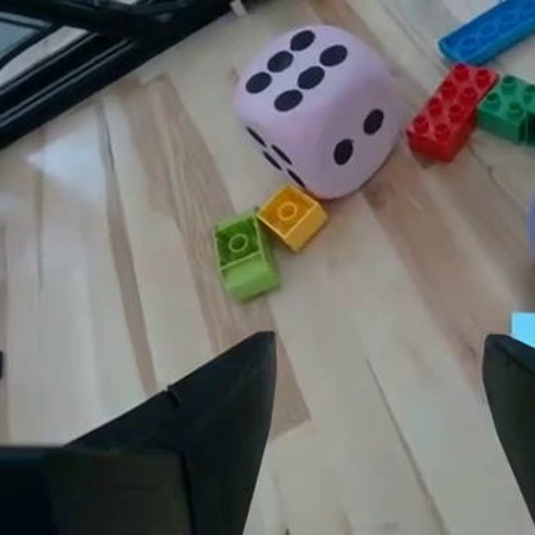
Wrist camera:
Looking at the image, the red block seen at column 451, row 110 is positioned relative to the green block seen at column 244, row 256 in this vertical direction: up.
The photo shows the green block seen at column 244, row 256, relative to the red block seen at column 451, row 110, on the left.
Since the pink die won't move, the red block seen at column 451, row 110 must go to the left in the image to meet it.
